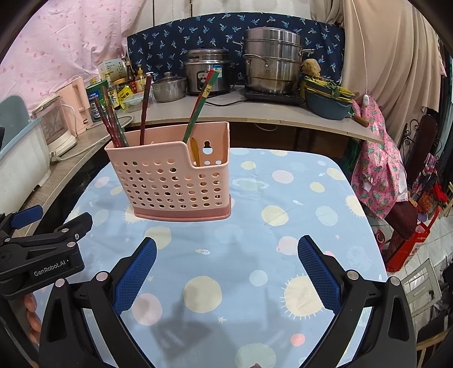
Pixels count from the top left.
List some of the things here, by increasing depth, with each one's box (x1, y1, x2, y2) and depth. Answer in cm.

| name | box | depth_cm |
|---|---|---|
| chopstick | [183, 70, 219, 144] | 19.0 |
| chopstick | [140, 75, 152, 146] | 20.4 |
| chopstick | [94, 96, 122, 148] | 23.6 |
| pink plastic utensil basket | [105, 122, 231, 221] | 23.9 |
| green tin can | [86, 80, 108, 122] | 54.5 |
| stainless steel steamer pot | [243, 27, 314, 94] | 56.4 |
| blue plastic basin | [305, 90, 351, 120] | 58.6 |
| silver rice cooker | [185, 48, 231, 95] | 68.5 |
| sauce bottle | [106, 73, 121, 110] | 71.2 |
| small metal saucepan | [152, 72, 187, 102] | 73.1 |
| sauce bottle | [126, 60, 137, 93] | 81.4 |
| sauce bottle | [135, 65, 146, 93] | 81.7 |

